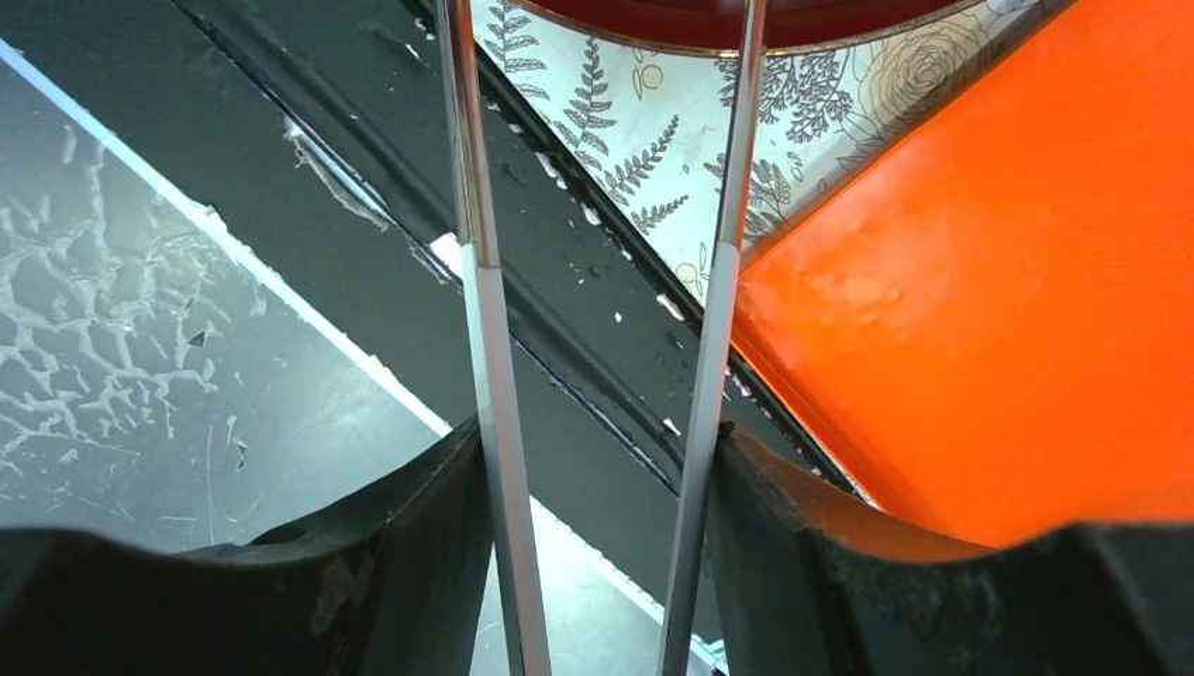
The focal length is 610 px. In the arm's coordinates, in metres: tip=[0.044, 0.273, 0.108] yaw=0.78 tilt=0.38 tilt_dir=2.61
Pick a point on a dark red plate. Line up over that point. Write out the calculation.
Dark red plate: pixel (694, 27)
Going straight down, the gripper lands at: (629, 264)
Gap right in the image ≈ 0.019 m
Gap up in the image ≈ 0.084 m
Image right, in the arm's axes = (cos(yaw), sin(yaw)) = (cos(0.78), sin(0.78)) = (0.711, 0.703)
Image up, in the arm's axes = (-sin(yaw), cos(yaw)) = (-0.703, 0.711)
Move = gap right * image right + gap up * image up = 0.019 * (0.711, 0.703) + 0.084 * (-0.703, 0.711) = (-0.046, 0.073) m
New position = tip + move = (0.044, 0.273) + (-0.046, 0.073) = (-0.002, 0.346) m
Length of the move = sqrt((-0.046)^2 + 0.073^2) = 0.086 m
Lined up already (within 0.02 m)? 0.086 >= 0.02, so no
